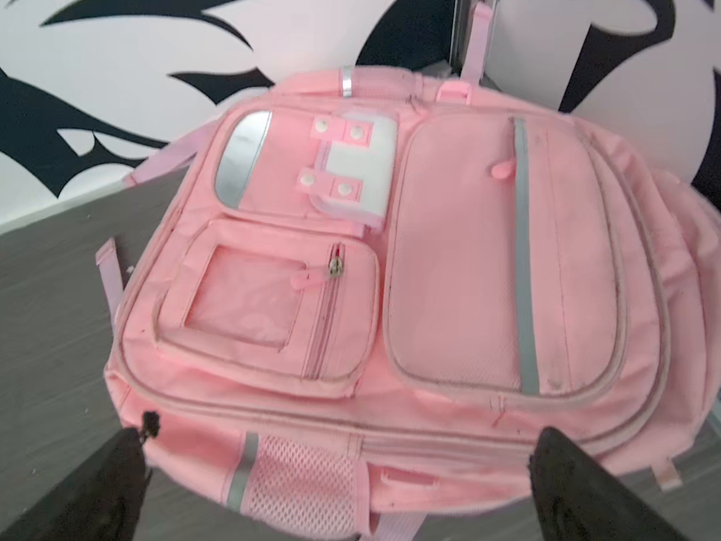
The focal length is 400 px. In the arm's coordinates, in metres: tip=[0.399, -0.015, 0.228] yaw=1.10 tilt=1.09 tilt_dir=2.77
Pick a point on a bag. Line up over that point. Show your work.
Bag: at (426, 274)
Where the gripper would land: (394, 487)
Error right in the picture ≈ 0.032 m
Error up in the picture ≈ 0.115 m
Picture right, in the arm's axes = (cos(yaw), sin(yaw)) = (cos(1.10), sin(1.10)) = (0.454, 0.891)
Picture up, in the arm's axes = (-sin(yaw), cos(yaw)) = (-0.891, 0.454)
Move = error right × picture right + error up × picture up = 0.032 × (0.454, 0.891) + 0.115 × (-0.891, 0.454) = (-0.088, 0.081) m
Goal = tip + move = (0.399, -0.015) + (-0.088, 0.081) = (0.311, 0.066) m
Distance to move = √((-0.088)² + 0.081²) = 0.120 m
Lined up before moving (within 0.02 m)? 0.120 ≥ 0.02, so no
